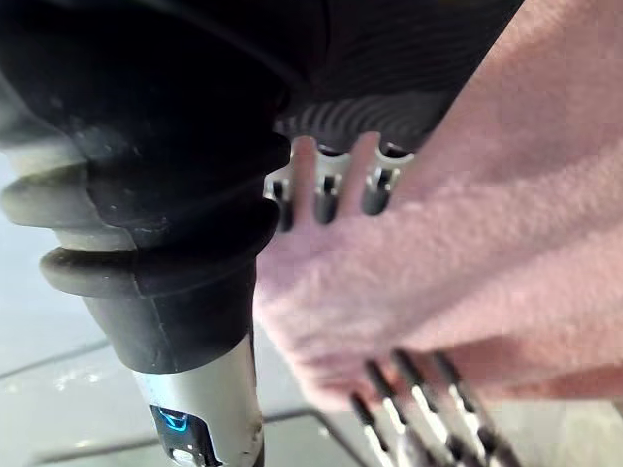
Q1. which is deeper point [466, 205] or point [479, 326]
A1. Farther: point [479, 326]

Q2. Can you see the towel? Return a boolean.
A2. True

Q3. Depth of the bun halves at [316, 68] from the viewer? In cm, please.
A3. No bun halves in view, so I can't say.

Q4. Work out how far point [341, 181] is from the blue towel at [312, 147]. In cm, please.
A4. I don't see the blue towel anywhere in the frame.

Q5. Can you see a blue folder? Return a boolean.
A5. False

